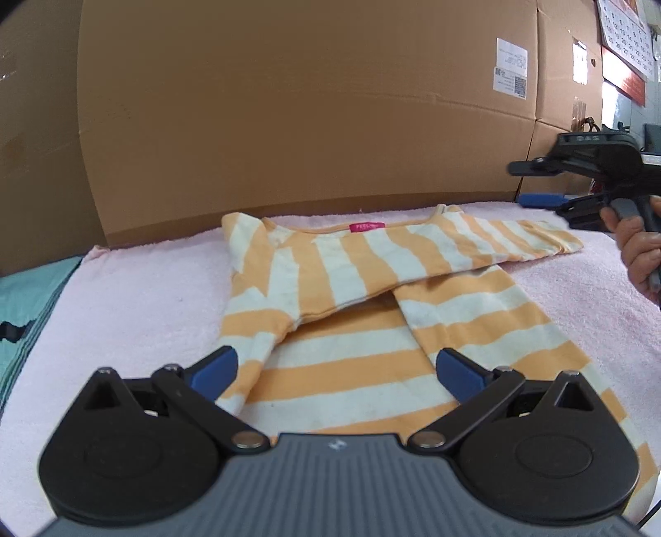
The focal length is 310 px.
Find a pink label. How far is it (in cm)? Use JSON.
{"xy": [363, 226], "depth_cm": 34.5}
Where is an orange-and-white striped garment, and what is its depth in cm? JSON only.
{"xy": [338, 321], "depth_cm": 22.6}
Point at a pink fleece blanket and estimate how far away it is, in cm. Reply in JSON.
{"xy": [136, 310], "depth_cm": 23.6}
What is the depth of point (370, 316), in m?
0.232
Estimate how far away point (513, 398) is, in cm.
8.1
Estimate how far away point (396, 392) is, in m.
0.170
